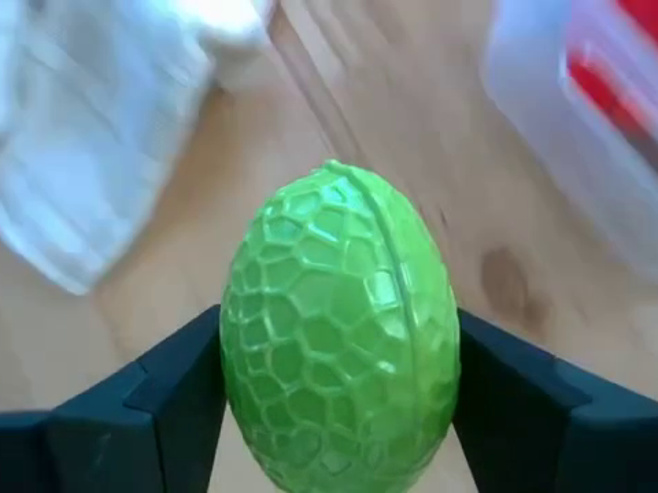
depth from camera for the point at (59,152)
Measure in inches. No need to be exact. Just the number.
7

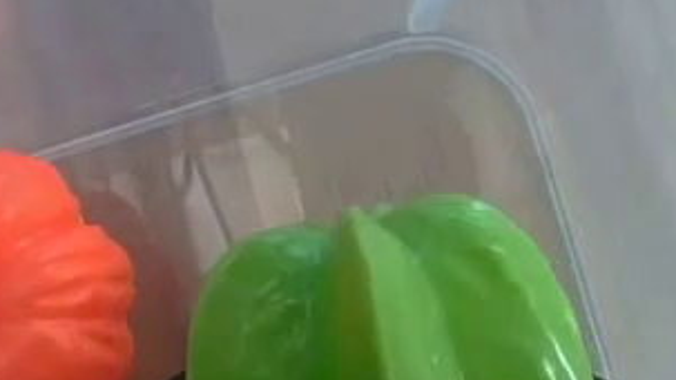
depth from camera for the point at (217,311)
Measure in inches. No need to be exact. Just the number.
3

